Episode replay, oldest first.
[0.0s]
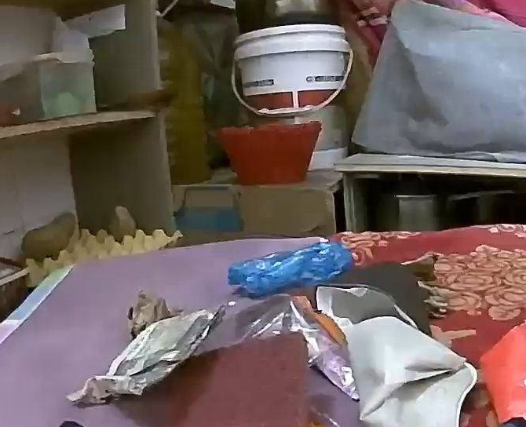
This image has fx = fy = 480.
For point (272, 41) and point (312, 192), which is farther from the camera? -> Point (272, 41)
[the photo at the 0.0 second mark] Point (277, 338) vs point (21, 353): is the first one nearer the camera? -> Yes
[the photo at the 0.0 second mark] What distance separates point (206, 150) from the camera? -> 123.9 centimeters
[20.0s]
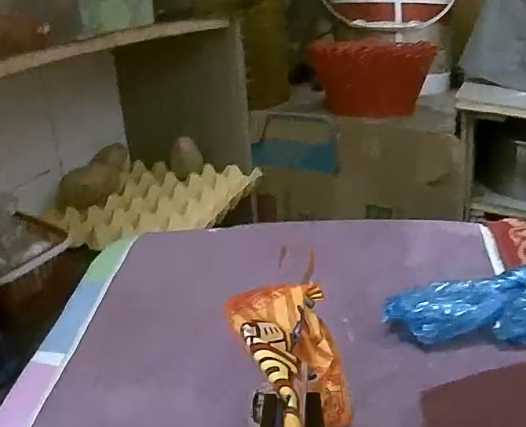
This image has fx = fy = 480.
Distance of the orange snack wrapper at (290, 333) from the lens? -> 13.5 centimeters
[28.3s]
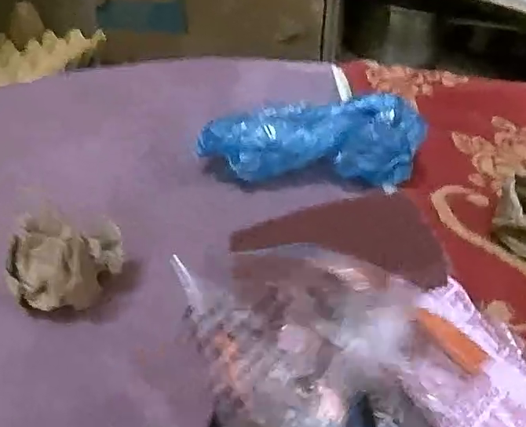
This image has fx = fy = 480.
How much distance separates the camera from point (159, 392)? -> 16.2 centimeters
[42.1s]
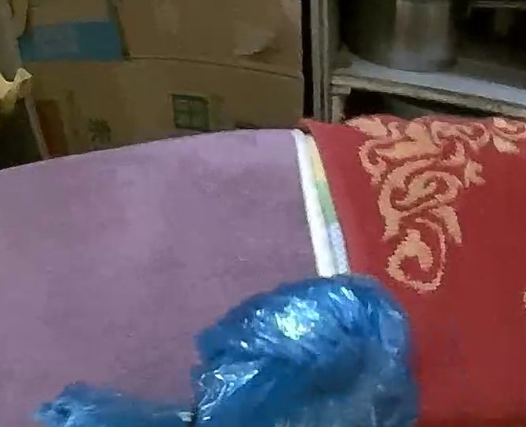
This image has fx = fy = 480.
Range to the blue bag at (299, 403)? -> 8.9 centimeters
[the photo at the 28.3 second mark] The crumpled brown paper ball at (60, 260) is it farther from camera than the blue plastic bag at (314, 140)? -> No
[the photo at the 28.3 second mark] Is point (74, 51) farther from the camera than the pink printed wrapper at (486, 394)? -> Yes
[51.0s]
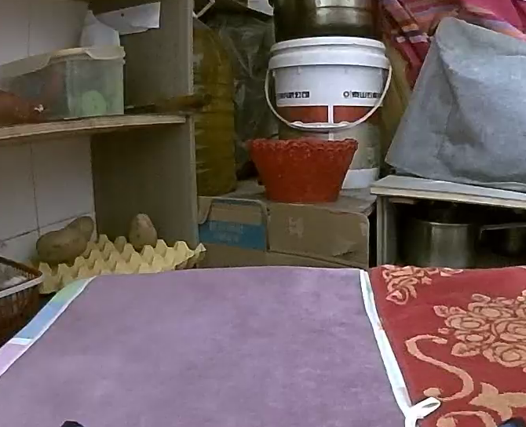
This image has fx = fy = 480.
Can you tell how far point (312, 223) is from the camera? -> 88.9 centimeters
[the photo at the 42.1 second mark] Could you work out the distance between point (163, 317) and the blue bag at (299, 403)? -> 8.0 centimeters
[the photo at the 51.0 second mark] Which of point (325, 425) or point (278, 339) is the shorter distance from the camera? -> Point (325, 425)
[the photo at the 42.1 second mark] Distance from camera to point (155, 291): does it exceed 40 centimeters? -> No
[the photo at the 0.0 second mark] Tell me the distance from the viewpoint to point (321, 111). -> 117.9 centimeters
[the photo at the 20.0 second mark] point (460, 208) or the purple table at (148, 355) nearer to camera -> The purple table at (148, 355)
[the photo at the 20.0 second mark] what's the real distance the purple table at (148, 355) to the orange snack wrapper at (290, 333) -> 22.0 centimeters
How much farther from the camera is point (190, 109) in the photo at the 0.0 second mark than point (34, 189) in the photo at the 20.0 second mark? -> 44.3 centimeters
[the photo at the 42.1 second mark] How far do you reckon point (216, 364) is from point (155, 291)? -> 7.3 centimeters
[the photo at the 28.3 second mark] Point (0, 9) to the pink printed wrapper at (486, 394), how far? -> 86.5 centimeters
